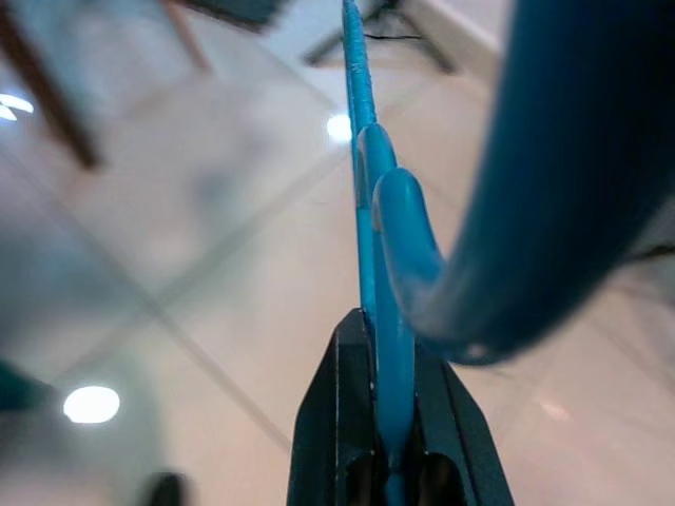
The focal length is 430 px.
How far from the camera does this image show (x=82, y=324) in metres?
0.811

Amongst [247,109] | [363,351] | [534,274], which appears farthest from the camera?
[247,109]

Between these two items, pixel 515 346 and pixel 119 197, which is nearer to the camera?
pixel 515 346

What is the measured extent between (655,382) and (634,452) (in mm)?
158

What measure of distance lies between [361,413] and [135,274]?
0.861m

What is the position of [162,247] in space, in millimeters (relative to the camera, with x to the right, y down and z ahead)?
(-350, -3, 848)

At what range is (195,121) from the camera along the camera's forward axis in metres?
0.954

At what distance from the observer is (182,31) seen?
1067 millimetres

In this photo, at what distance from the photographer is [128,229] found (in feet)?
2.796

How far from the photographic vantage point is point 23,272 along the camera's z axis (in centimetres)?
82.2

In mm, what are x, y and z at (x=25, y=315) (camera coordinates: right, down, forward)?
(-597, 128, 810)

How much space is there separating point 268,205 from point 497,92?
0.860 meters

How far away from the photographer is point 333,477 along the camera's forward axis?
0.204ft

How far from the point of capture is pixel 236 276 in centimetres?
84.2

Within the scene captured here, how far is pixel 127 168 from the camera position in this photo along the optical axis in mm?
886

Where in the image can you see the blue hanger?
(363, 158)

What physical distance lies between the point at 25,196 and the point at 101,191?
0.142 metres

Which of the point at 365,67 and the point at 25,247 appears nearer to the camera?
the point at 365,67
